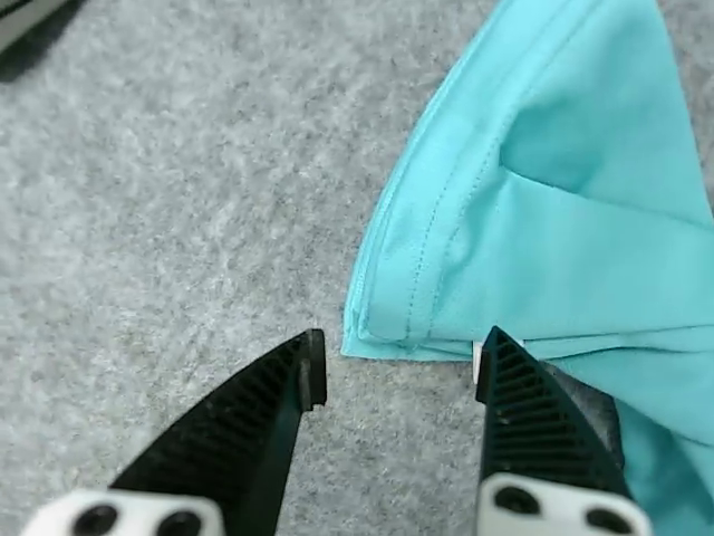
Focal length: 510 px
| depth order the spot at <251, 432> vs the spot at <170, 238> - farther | spot at <170, 238> |
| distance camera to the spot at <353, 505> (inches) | 7.4 |
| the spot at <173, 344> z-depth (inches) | 6.7 |
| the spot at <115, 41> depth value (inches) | 5.9 |
